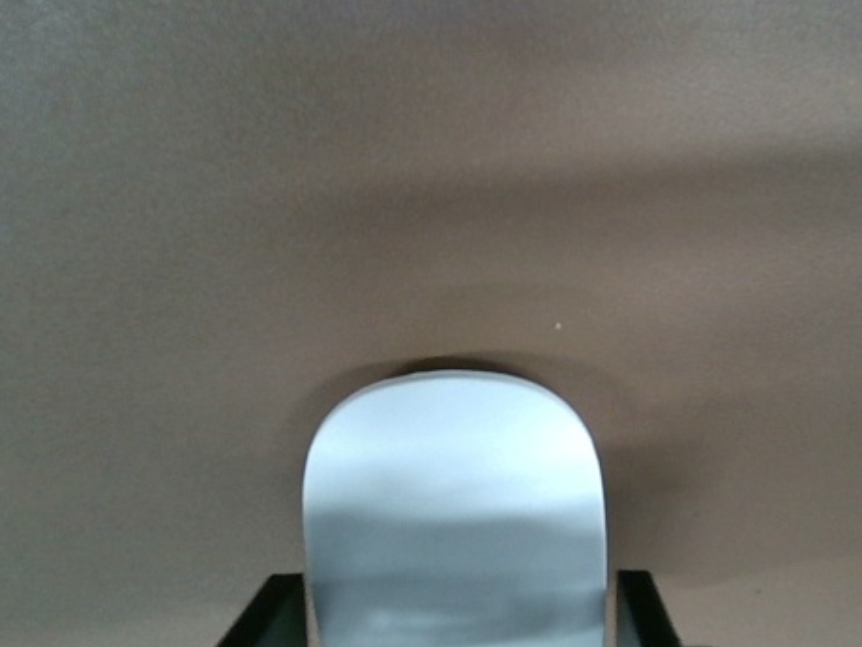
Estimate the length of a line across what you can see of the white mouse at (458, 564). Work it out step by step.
Physical size ≈ 5.9 cm
Opposite edges: (308, 575), (606, 555)
Apparent size = √((606 - 308)² + (575 - 555)²) = 299 px
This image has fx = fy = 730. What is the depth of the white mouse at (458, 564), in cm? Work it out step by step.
Depth = focal length · physical size / apparent size = 730 · 5.9 / 299 = 14.4 cm
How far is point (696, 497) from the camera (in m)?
0.155
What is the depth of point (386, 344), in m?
0.136
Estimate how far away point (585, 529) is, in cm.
14.2
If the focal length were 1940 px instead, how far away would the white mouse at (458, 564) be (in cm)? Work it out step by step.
Depth = focal length · physical size / apparent size = 1940 · 5.9 / 299 = 38.3 cm
